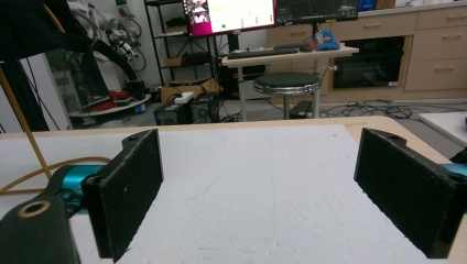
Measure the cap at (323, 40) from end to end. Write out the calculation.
Actual size: about 13.7 cm
Endpoints: (314, 40), (337, 40)
Apparent size = 337 - 314 = 23 px
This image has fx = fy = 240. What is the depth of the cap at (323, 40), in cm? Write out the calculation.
Depth = focal length * actual size / apparent size = 240 * 13.7 / 23 = 143.0 cm
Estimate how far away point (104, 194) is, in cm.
6.2
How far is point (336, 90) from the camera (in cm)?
252.4
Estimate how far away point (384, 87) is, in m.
2.39
